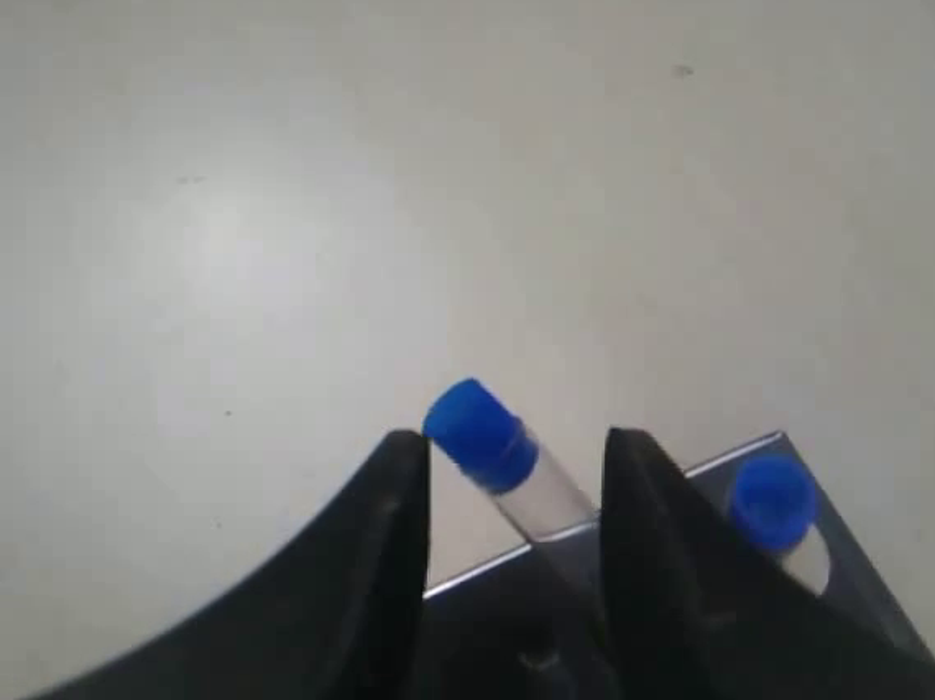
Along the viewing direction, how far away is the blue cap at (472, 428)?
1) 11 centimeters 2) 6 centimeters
1)
